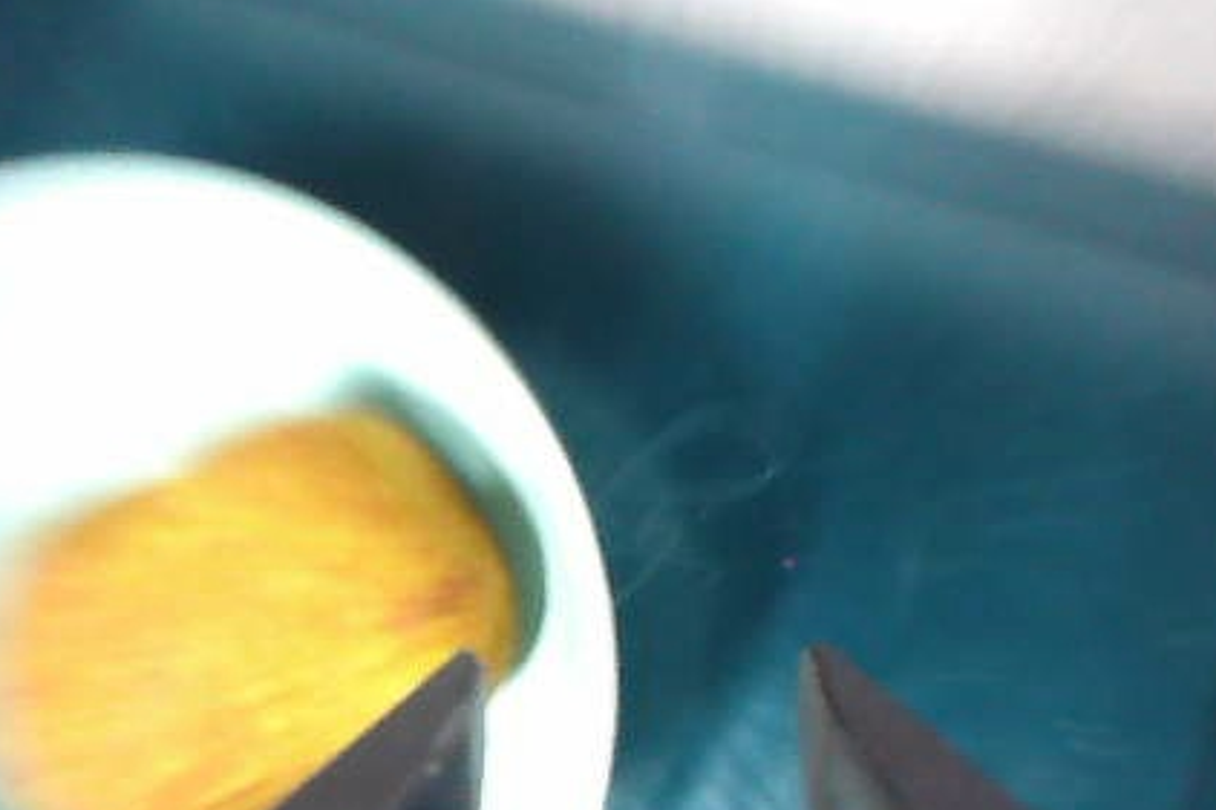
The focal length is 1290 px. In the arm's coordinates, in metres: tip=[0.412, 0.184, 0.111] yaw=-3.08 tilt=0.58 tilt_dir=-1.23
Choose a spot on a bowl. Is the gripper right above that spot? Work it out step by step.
Bowl: pixel (27, 335)
Spot straight below the gripper: (725, 670)
Offset right in the picture ~ -0.095 m
Offset up in the picture ~ 0.045 m
Picture right, in the arm's axes = (cos(yaw), sin(yaw)) = (cos(-3.08), sin(-3.08)) = (-0.998, -0.062)
Picture up, in the arm's axes = (-sin(yaw), cos(yaw)) = (0.062, -0.998)
Move = offset right * picture right + offset up * picture up = -0.095 * (-0.998, -0.062) + 0.045 * (0.062, -0.998) = (0.098, -0.039) m
Target = tip + move = (0.412, 0.184) + (0.098, -0.039) = (0.510, 0.145) m
Length of the move = sqrt(0.098**2 + (-0.039)**2) = 0.105 m
Lined up (within 0.02 m)? 0.105 >= 0.02, so no
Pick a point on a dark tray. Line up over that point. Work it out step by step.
Dark tray: pixel (989, 413)
Spot straight below the gripper: (725, 670)
Offset right in the picture ~ 0.039 m
Offset up in the picture ~ 0.039 m
Picture right, in the arm's axes = (cos(yaw), sin(yaw)) = (cos(-3.08), sin(-3.08)) = (-0.998, -0.062)
Picture up, in the arm's axes = (-sin(yaw), cos(yaw)) = (0.062, -0.998)
Move = offset right * picture right + offset up * picture up = 0.039 * (-0.998, -0.062) + 0.039 * (0.062, -0.998) = (-0.037, -0.041) m
Target = tip + move = (0.412, 0.184) + (-0.037, -0.041) = (0.375, 0.143) m
Length of the move = sqrt((-0.037)**2 + (-0.041)**2) = 0.055 m
Lined up already (within 0.02 m)? 0.055 >= 0.02, so no
